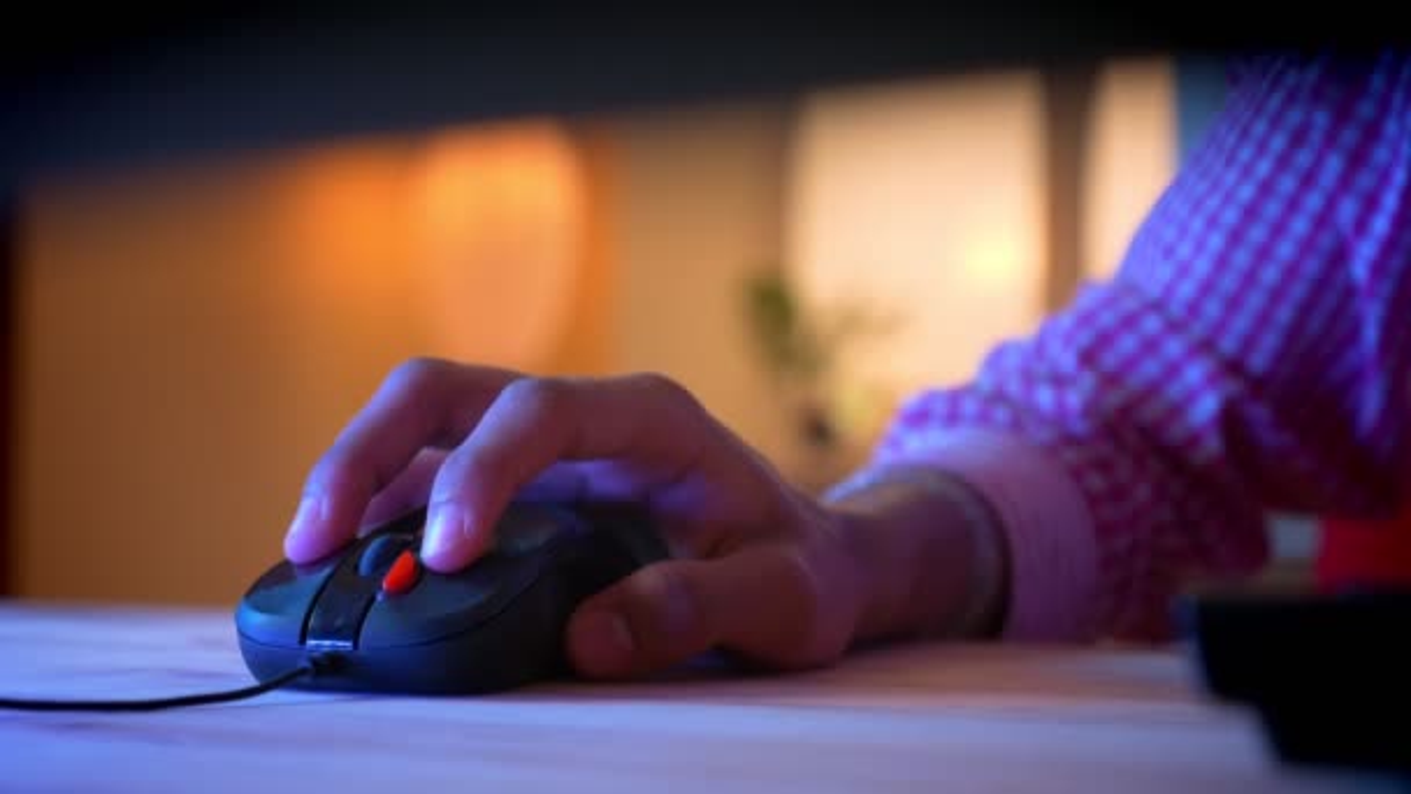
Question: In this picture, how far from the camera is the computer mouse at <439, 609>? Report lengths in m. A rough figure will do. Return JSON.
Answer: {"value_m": 0.45}

